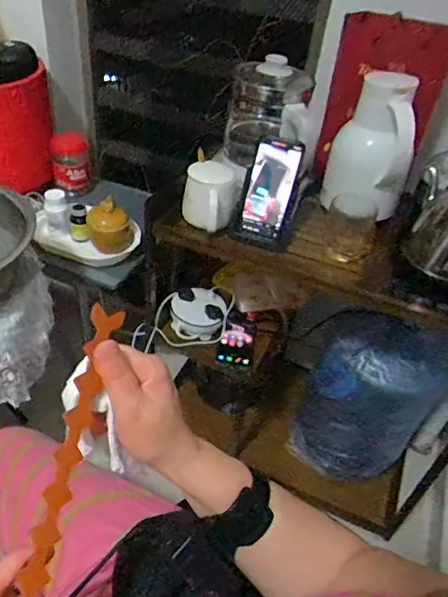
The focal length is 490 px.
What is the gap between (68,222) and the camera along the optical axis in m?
1.13

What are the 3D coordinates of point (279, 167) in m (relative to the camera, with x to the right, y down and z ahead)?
(0.092, -0.219, 0.832)

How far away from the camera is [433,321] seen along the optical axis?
2.616 feet

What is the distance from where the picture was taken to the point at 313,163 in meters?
1.06

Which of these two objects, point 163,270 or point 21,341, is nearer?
point 21,341

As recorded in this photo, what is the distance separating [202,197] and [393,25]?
1.565 feet

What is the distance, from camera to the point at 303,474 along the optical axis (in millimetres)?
1323

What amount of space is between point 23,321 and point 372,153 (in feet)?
2.21

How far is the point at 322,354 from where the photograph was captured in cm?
110.4

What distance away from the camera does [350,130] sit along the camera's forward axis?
3.102 ft

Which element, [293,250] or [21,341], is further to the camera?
[293,250]

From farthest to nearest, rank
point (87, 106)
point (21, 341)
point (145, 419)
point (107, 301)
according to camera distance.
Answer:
1. point (87, 106)
2. point (107, 301)
3. point (21, 341)
4. point (145, 419)

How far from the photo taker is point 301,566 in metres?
0.40

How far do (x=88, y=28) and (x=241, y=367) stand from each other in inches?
43.56

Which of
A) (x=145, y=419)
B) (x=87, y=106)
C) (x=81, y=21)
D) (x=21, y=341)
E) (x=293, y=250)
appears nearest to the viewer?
(x=145, y=419)

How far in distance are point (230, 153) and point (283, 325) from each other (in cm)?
40.0

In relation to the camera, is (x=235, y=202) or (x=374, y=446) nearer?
(x=235, y=202)

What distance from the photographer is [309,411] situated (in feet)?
4.03

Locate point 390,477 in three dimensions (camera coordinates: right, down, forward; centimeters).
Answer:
(41.3, 44.7, 122.1)

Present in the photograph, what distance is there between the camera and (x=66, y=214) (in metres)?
1.12

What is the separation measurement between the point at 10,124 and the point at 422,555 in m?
1.48

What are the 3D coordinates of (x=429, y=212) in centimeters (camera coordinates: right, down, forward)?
(35.5, -14.9, 87.0)

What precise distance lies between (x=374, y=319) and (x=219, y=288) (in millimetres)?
377
